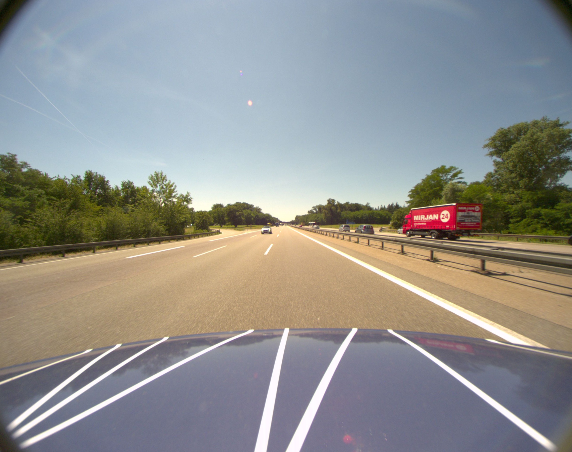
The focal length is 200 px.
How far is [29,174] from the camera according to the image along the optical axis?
25.7 m

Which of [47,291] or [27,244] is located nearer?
[47,291]

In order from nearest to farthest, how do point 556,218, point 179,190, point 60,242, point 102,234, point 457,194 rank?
point 60,242
point 102,234
point 179,190
point 457,194
point 556,218

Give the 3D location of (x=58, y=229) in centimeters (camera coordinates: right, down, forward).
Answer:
(-1648, 11, 1445)

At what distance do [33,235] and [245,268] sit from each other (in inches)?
578

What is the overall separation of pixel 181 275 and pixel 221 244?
41.4 feet

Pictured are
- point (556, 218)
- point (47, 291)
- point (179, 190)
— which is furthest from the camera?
point (556, 218)

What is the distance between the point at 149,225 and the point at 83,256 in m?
12.8

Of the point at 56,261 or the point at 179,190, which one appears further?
the point at 179,190

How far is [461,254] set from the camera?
6005 millimetres

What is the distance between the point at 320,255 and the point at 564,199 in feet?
243

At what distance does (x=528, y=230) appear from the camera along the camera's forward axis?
84.5ft

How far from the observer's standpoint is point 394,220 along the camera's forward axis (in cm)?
7499

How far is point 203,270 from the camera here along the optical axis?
7.78 meters

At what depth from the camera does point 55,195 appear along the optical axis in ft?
94.5

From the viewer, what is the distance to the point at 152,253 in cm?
1380

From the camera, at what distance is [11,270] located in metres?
9.33

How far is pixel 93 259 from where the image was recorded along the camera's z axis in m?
11.7

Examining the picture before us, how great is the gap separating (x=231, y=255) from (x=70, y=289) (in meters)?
6.52

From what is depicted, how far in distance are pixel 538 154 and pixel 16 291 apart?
90057 mm

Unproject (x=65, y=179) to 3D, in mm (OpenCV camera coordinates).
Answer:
(-33646, -7355, 30517)

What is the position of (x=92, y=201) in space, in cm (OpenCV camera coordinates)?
(-3743, -507, 3860)

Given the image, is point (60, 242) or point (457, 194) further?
point (457, 194)
